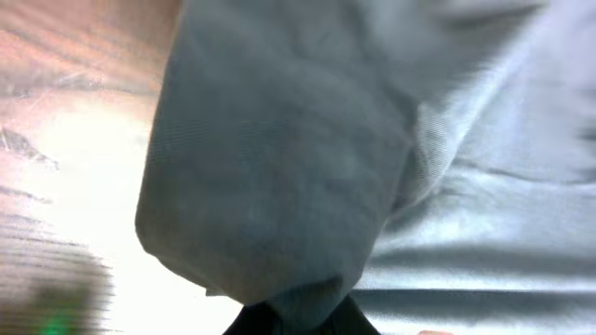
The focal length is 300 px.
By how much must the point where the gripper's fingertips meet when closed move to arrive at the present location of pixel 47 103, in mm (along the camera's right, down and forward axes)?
(-137, -69, 67)

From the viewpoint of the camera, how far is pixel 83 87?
16.7cm

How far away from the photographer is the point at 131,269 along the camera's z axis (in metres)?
0.201

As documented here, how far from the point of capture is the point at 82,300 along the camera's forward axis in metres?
0.194

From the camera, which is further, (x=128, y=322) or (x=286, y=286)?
(x=128, y=322)

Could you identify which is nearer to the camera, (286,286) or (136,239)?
(286,286)

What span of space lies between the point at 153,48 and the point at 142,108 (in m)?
0.035

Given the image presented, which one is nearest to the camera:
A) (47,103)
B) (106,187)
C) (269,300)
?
(269,300)

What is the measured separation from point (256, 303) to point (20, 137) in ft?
0.578

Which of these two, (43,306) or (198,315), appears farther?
(198,315)

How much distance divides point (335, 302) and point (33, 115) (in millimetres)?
188

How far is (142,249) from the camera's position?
0.657 feet

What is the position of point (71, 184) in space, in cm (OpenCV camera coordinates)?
(-13.5, 1.0, 17.6)

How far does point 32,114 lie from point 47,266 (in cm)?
9.1

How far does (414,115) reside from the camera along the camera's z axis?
19.5 cm

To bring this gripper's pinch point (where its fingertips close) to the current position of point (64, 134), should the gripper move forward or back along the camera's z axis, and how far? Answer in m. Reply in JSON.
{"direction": "forward", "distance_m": 0.073}

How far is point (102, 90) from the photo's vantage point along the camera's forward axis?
17.0 cm

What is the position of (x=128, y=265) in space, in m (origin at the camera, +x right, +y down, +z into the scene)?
(-0.115, 0.065, 0.199)

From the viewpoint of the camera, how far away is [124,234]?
7.62 inches

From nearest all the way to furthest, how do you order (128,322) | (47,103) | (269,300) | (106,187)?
1. (269,300)
2. (47,103)
3. (106,187)
4. (128,322)

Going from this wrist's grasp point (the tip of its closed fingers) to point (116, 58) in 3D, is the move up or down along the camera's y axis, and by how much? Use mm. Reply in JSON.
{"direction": "up", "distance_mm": 96}

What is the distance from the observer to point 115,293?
20.1 cm

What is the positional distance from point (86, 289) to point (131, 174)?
8.2cm

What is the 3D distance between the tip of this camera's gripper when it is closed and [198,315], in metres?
0.172

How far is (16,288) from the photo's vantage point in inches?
7.02

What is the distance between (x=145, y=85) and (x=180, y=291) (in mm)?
144

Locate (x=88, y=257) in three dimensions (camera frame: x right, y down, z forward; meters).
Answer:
(-0.134, 0.056, 0.189)
